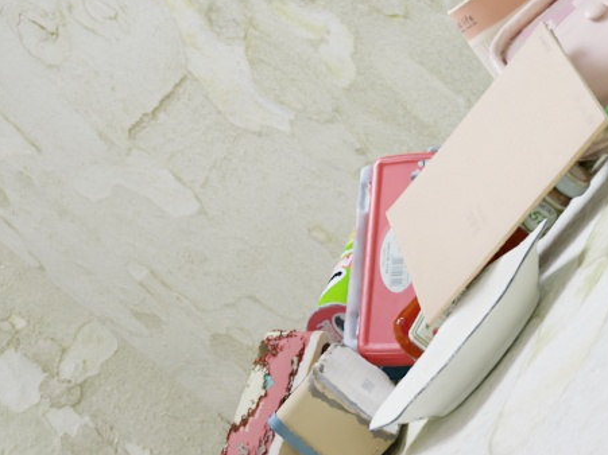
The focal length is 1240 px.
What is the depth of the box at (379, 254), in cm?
113.4
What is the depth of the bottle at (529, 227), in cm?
97.3
